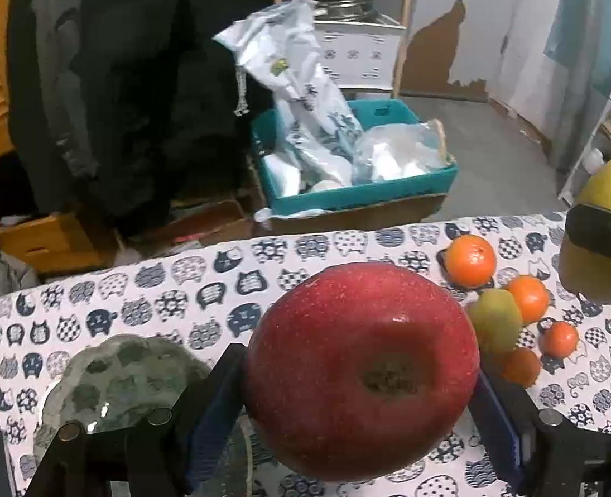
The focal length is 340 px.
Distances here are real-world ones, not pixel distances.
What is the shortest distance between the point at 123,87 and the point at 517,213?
3.980 ft

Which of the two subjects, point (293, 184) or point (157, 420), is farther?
point (293, 184)

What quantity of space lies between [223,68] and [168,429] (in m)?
0.563

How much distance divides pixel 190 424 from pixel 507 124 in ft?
6.402

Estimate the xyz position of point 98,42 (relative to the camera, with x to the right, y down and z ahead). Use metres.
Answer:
(-0.308, -0.290, 0.358)

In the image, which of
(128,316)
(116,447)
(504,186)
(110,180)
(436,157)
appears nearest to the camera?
(116,447)

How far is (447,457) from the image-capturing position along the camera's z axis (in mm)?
269

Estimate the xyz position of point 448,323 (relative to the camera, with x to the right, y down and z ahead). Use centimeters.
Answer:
(3.8, 2.0, 8.3)

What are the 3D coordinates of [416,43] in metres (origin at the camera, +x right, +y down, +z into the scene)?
(0.512, -1.019, 1.409)

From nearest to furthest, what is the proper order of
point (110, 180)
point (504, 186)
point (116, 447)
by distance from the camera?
point (116, 447), point (110, 180), point (504, 186)

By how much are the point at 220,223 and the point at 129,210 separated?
0.814 ft

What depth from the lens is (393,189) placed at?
0.566 m

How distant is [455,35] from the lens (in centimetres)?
137.1

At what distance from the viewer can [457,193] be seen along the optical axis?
3.622ft

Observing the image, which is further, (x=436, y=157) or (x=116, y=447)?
(x=436, y=157)

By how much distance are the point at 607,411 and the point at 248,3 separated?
841 millimetres

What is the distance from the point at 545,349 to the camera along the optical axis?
0.335 meters

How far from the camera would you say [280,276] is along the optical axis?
0.391 meters

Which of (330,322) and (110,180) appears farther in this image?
(110,180)

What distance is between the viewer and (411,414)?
73 mm

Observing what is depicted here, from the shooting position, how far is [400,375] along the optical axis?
0.250 ft

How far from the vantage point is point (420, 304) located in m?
0.084

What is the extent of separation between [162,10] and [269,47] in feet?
0.603
